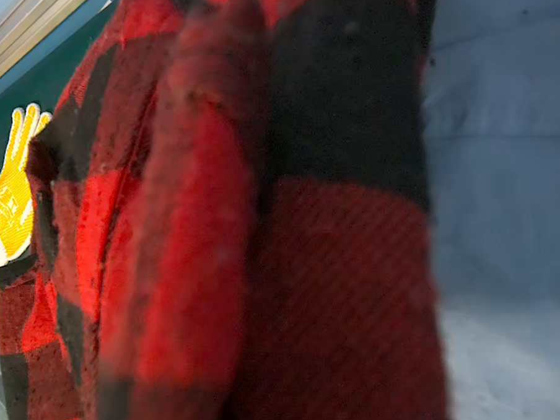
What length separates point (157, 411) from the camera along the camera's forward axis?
0.198ft

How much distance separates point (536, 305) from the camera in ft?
0.46

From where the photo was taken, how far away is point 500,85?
0.14 m

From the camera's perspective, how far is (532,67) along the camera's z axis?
5.46 inches

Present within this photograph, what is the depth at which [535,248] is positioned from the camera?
0.14 m

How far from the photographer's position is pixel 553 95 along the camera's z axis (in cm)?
13.6
